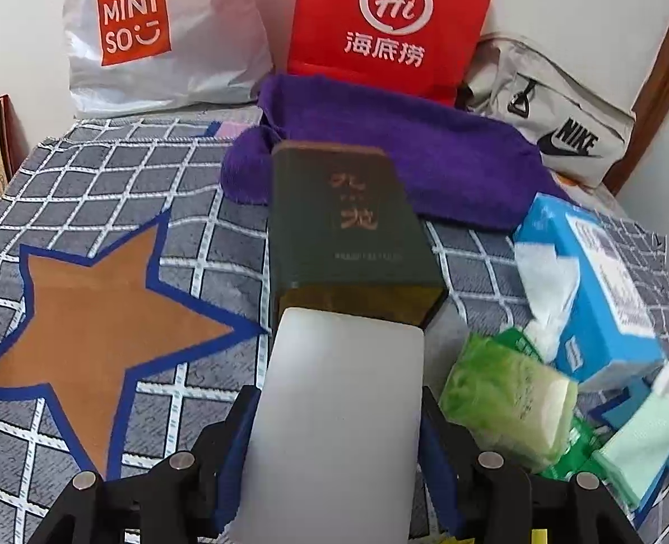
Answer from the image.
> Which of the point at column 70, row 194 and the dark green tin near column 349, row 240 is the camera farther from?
The point at column 70, row 194.
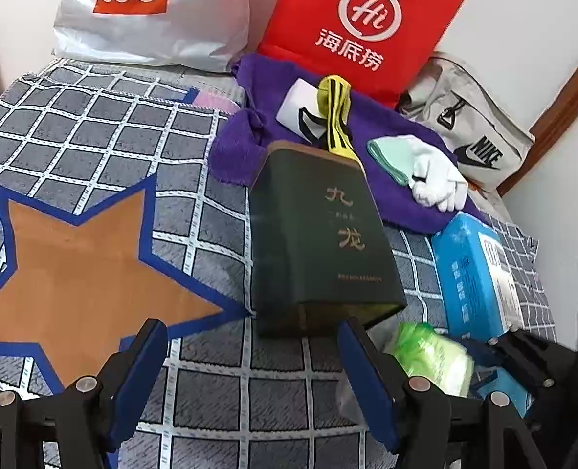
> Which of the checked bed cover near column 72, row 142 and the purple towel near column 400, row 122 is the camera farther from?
The purple towel.
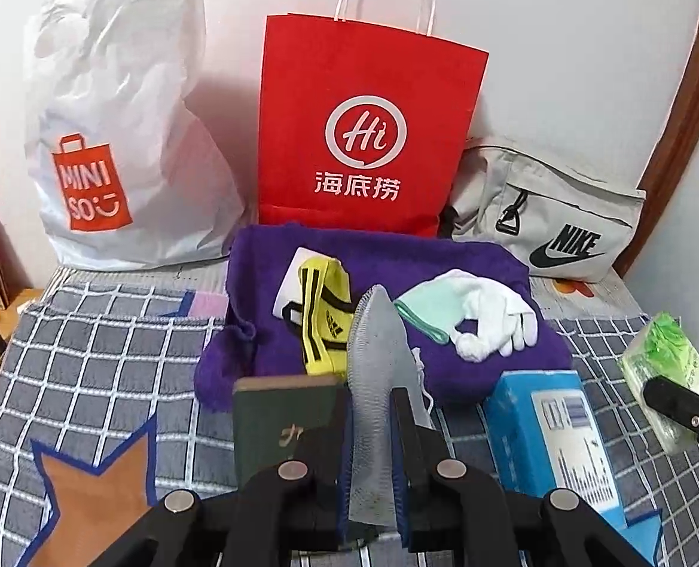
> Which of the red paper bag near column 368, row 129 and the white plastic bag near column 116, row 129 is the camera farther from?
The red paper bag.
